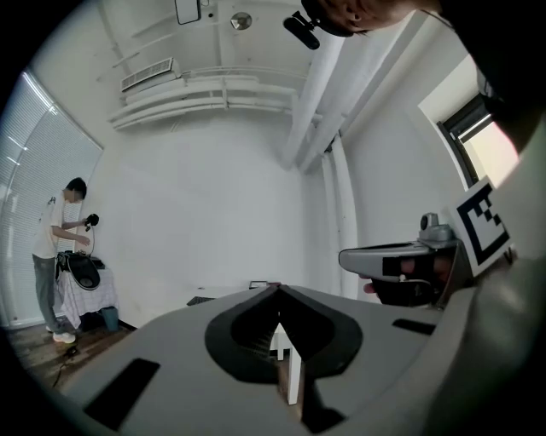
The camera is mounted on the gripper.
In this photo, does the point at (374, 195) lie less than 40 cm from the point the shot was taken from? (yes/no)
No.
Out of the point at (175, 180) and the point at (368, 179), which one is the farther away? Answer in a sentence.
Ranking the point at (175, 180) and the point at (368, 179) by depth, the farther comes out as the point at (175, 180).
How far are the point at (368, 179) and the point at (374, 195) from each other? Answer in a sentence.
The point at (368, 179) and the point at (374, 195) sit about 12.6 cm from each other.
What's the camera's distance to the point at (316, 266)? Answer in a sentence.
From the viewpoint of this photo, the point at (316, 266) is 121.9 cm away.
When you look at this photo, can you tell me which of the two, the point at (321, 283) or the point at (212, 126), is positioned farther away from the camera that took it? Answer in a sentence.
In this photo, of the point at (321, 283) and the point at (212, 126), the more distant one is the point at (212, 126).
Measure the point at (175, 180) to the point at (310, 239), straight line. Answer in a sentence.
The distance of the point at (175, 180) from the point at (310, 239) is about 161.6 cm.
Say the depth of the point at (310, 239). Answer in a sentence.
The point at (310, 239) has a depth from the camera of 127.6 cm.
